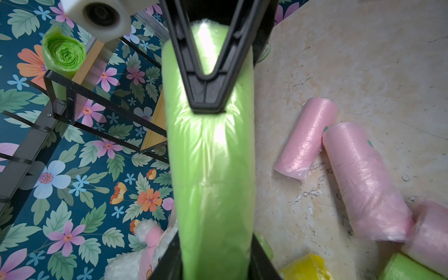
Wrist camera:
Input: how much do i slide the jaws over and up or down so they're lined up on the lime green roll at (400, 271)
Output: 18.6 cm right, 9.3 cm down
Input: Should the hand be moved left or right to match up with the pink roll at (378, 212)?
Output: right
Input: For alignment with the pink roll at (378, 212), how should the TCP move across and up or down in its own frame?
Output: 17.5 cm right, 5.2 cm down
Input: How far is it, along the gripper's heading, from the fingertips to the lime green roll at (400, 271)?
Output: 2.3 cm
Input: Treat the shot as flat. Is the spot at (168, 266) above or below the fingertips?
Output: below
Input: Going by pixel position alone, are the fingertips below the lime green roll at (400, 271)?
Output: no
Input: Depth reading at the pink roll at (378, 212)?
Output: 16.8 cm
